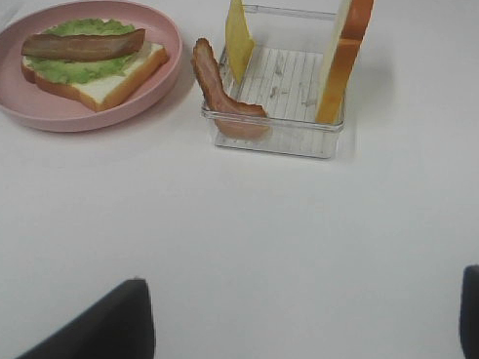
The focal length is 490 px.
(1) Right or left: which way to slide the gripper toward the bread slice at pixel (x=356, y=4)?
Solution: right
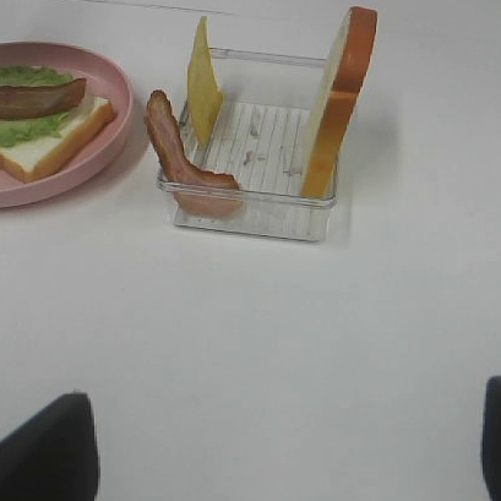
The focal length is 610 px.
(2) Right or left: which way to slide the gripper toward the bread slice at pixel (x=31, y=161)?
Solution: left
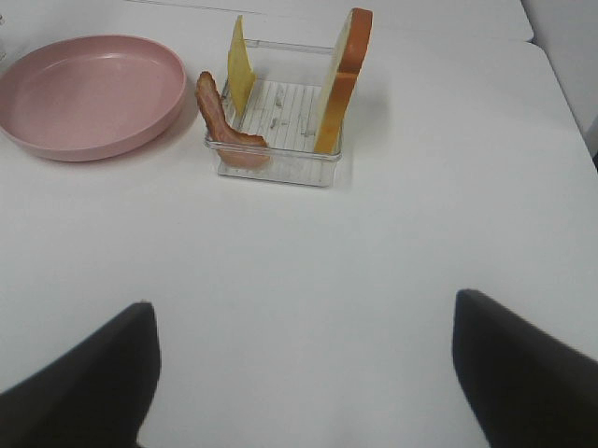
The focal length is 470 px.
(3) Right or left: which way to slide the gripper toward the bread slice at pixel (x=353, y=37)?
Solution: right
